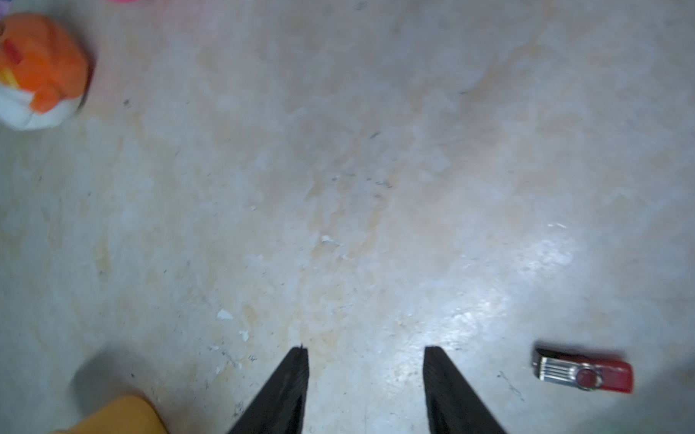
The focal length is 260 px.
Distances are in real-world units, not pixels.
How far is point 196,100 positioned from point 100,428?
337mm

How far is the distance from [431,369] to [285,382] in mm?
47

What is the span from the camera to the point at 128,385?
341 mm

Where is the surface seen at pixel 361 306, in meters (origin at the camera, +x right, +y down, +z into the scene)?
(0.012, 0.073, 0.225)

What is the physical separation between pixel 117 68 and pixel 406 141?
1.010 feet

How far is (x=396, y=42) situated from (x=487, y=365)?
24.1 cm

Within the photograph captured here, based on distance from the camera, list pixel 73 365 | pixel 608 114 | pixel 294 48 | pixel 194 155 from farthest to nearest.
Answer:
pixel 73 365, pixel 194 155, pixel 294 48, pixel 608 114

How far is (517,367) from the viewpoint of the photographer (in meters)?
0.19

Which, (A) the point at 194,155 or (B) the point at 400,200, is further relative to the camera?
(A) the point at 194,155

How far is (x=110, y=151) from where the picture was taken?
29.1cm

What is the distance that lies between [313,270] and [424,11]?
207mm

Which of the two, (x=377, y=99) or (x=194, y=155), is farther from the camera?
(x=194, y=155)

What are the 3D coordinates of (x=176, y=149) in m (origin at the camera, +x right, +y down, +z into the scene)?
(-0.173, -0.063, 0.262)

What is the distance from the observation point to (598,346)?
175 millimetres

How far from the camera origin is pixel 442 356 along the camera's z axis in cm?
8.5

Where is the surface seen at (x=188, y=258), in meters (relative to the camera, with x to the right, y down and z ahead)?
(-0.170, 0.041, 0.278)

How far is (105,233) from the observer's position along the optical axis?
0.31 m

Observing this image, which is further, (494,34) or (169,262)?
(169,262)

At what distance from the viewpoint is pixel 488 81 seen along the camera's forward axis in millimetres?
173

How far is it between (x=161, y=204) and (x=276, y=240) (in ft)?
0.47

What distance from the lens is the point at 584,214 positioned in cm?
16.7

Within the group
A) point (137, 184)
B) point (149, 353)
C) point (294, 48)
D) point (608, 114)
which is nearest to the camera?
point (608, 114)

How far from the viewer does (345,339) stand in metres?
0.23
